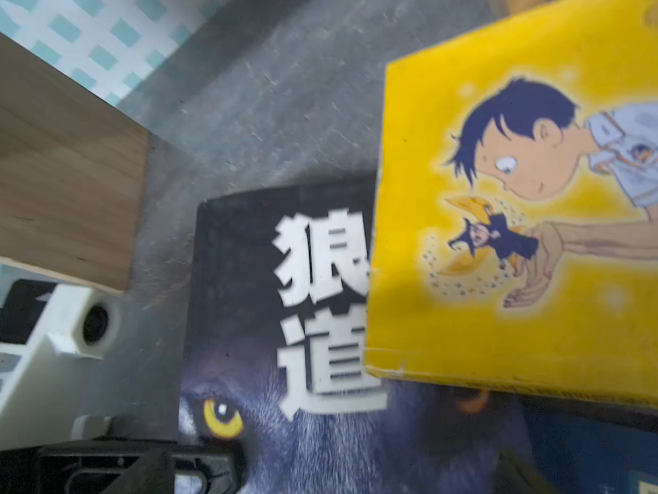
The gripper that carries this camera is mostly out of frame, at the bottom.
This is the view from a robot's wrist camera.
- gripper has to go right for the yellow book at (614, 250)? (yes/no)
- Yes
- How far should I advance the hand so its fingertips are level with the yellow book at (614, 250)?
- 45 mm
